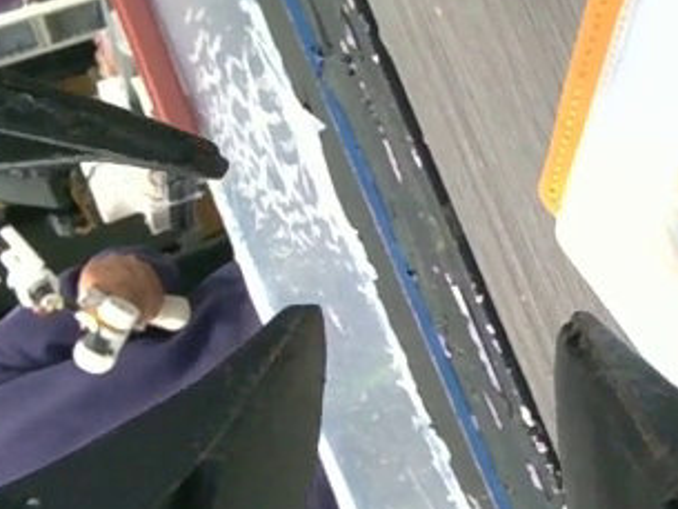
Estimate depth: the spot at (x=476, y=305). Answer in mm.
approx. 289 millimetres
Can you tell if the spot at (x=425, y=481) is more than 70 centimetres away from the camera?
no
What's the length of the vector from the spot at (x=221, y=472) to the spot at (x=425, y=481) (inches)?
approx. 14.5 inches
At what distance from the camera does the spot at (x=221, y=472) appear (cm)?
approx. 8.7 centimetres
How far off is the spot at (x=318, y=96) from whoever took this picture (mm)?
approx. 348 millimetres
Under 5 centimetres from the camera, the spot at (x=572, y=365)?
no
